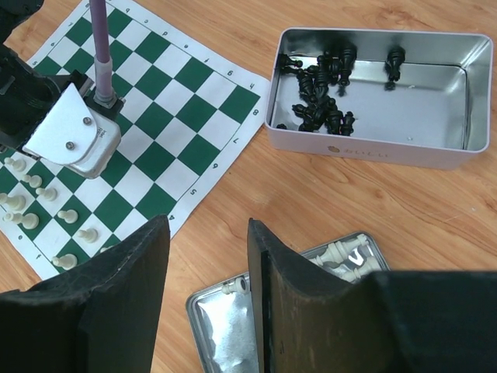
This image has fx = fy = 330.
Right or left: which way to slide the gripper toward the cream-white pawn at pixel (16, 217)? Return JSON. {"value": "left"}
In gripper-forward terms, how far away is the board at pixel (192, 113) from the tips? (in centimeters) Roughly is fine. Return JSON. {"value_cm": 23}
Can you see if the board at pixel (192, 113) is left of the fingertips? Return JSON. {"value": true}
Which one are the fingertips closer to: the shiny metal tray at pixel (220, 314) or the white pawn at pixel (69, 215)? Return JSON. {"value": "shiny metal tray"}
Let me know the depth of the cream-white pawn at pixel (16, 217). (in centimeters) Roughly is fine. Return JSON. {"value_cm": 40}
